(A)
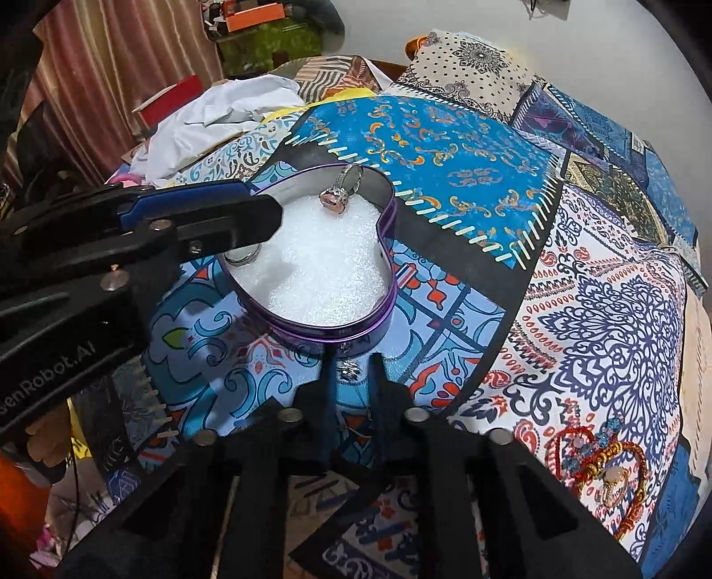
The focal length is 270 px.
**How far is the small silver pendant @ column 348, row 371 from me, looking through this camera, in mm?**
124 millimetres

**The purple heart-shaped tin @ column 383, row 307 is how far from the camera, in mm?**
107 millimetres

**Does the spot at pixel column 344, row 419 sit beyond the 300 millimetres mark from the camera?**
no

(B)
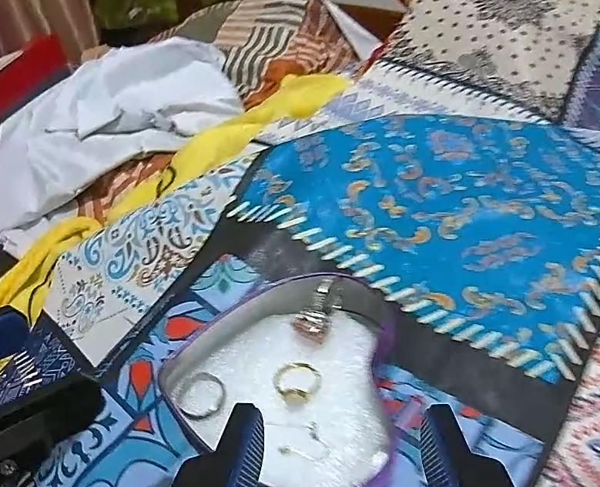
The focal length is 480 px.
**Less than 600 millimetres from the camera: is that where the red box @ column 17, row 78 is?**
no

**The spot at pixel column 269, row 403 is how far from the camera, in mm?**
184 millimetres

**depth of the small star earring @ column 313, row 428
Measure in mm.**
173 millimetres

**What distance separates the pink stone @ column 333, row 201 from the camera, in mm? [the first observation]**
142 millimetres

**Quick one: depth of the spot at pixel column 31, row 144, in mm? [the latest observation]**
646 millimetres

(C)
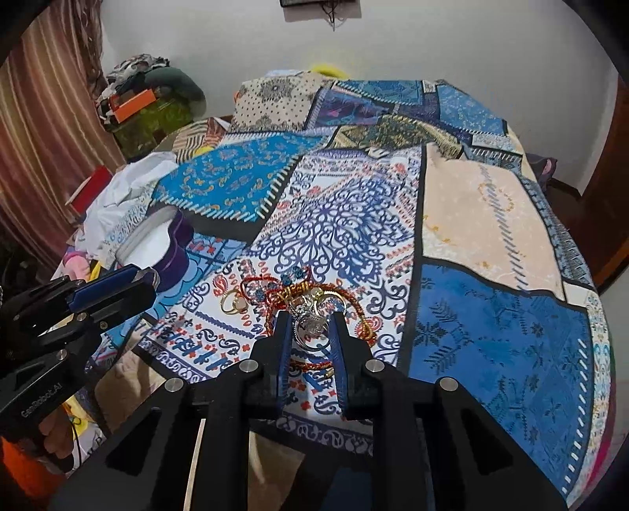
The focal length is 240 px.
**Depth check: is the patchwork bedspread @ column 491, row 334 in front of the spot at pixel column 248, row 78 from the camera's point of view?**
yes

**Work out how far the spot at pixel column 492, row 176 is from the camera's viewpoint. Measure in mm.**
249 millimetres

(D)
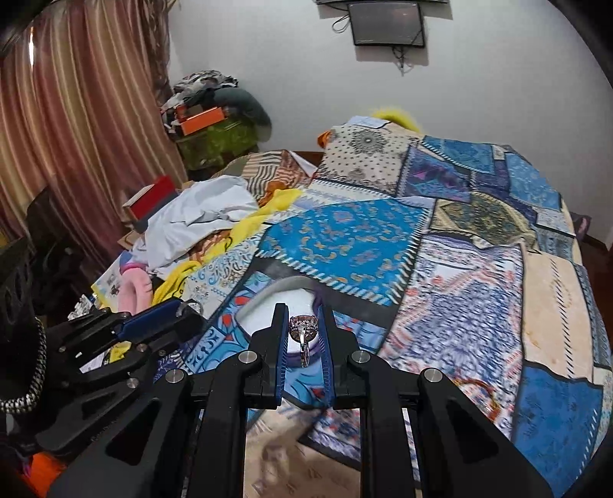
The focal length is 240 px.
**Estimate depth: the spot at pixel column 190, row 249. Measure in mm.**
665 millimetres

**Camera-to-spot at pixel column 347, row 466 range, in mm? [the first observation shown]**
91 millimetres

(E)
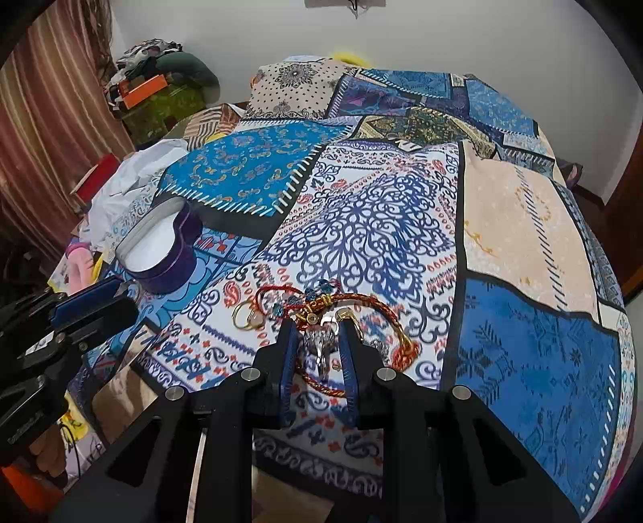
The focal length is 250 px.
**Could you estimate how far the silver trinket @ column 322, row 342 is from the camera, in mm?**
123 millimetres

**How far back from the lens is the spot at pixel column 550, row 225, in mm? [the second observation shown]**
253 millimetres

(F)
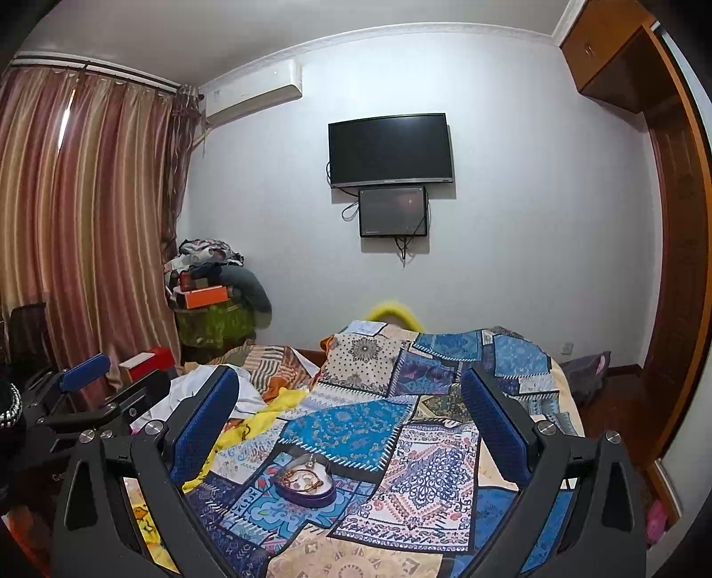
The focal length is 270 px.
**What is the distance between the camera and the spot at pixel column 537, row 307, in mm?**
1418 millimetres

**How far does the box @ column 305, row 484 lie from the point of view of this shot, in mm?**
358 millimetres

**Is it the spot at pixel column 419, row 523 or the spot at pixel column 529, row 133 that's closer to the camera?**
the spot at pixel column 419, row 523

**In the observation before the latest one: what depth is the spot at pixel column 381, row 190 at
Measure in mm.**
175 millimetres

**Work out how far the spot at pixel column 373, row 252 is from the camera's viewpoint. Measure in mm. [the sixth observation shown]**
1675 millimetres

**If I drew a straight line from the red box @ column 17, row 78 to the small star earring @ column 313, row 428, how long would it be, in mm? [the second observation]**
1098 millimetres

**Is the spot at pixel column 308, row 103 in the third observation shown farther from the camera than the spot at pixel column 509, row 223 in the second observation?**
yes

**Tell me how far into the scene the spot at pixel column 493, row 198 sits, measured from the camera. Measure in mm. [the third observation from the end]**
372 millimetres

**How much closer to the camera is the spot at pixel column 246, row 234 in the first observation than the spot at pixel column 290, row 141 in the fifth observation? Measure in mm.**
233 millimetres

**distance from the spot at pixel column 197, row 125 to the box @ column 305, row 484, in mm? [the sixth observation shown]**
2707 millimetres

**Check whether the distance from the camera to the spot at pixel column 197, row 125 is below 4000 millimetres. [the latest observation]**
yes

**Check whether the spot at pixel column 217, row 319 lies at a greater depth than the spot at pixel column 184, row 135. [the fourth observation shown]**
no

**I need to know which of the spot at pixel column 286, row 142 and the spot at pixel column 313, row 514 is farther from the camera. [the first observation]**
the spot at pixel column 286, row 142

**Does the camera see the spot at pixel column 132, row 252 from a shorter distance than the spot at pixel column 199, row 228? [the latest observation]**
yes

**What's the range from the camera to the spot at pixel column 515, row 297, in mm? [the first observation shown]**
141 millimetres

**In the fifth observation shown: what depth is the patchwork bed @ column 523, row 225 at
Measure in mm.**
172 millimetres

